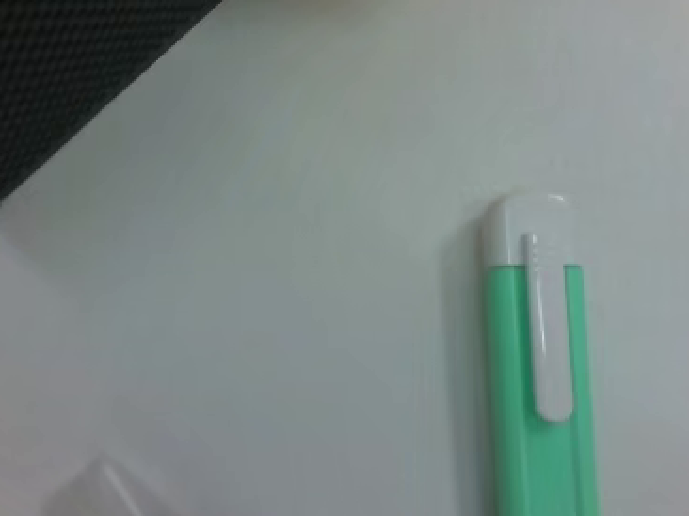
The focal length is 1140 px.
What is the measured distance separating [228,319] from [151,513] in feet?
0.112

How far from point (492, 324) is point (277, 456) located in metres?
0.043

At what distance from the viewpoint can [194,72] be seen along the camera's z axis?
0.203 meters

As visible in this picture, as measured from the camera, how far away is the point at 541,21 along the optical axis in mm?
213

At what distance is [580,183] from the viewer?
8.20 inches

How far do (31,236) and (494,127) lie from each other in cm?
8.4

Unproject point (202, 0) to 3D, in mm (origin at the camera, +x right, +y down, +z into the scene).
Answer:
(-25, -45, 195)

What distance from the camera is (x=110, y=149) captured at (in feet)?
0.652

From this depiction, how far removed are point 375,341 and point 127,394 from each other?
0.043 metres

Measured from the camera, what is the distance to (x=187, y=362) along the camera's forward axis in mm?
194

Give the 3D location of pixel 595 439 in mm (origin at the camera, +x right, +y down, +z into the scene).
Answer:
(42, 30, 200)

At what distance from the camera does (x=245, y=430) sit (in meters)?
0.194

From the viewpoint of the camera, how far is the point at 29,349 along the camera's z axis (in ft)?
0.628

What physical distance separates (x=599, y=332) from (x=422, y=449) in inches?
1.46

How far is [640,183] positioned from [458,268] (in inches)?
1.45

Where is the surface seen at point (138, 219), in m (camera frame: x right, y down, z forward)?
(-0.036, -0.007, 0.197)

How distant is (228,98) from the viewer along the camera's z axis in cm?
20.3

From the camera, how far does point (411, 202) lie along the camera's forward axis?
0.204 m
